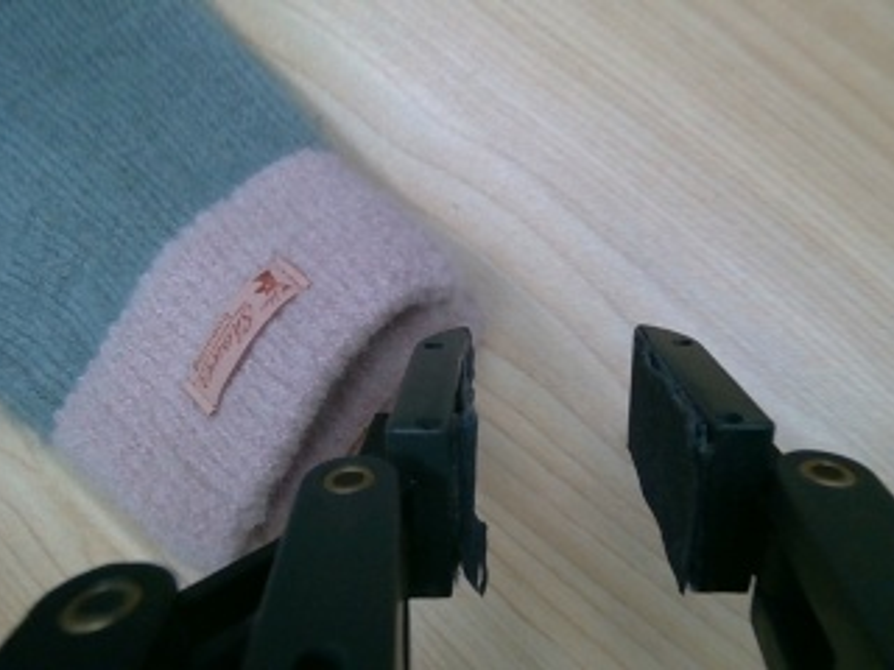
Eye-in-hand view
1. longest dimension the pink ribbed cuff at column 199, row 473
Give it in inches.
Maybe 3.2 in.
